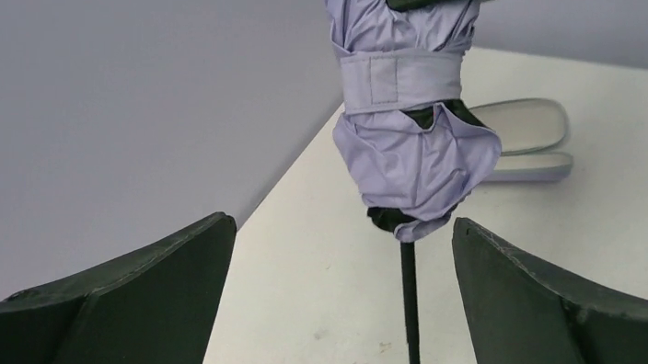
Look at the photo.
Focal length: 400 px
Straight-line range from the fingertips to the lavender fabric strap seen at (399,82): 3.7 inches.
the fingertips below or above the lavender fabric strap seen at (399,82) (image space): Below.
